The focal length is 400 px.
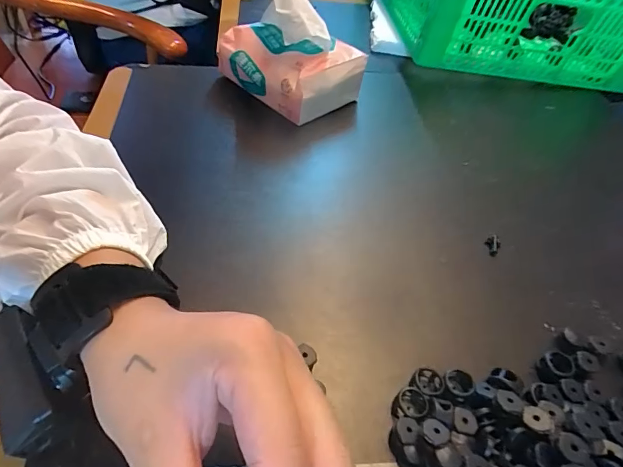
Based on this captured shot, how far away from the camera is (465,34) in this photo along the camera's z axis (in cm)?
49.7

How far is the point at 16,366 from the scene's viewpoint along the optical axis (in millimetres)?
181

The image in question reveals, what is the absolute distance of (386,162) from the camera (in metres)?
0.391

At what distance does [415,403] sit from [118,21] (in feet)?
2.558

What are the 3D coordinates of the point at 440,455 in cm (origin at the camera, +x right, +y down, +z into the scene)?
(6.0, 10.6, 19.6)

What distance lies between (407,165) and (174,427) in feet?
1.061

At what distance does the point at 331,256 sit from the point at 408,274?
57mm

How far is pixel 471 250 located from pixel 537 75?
33.6cm

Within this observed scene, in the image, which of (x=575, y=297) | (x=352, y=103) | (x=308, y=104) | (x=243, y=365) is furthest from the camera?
(x=352, y=103)

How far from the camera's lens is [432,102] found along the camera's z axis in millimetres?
491

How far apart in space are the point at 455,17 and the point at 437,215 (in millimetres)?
268

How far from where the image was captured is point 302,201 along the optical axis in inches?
13.29

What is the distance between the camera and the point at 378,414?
0.738 feet

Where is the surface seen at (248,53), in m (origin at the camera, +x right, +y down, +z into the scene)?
(-0.068, -0.190, 0.424)

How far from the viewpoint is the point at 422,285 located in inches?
11.64

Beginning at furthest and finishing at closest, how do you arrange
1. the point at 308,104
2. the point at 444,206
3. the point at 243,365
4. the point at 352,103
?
the point at 352,103, the point at 308,104, the point at 444,206, the point at 243,365

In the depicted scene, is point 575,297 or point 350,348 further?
point 575,297

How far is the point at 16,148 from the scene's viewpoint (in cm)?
22.6

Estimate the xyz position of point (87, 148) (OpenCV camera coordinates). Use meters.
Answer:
(-0.149, -0.056, 0.253)

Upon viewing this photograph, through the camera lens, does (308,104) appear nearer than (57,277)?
No

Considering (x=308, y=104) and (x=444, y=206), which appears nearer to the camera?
(x=444, y=206)

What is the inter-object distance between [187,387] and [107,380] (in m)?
0.035

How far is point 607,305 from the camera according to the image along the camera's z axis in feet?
0.995
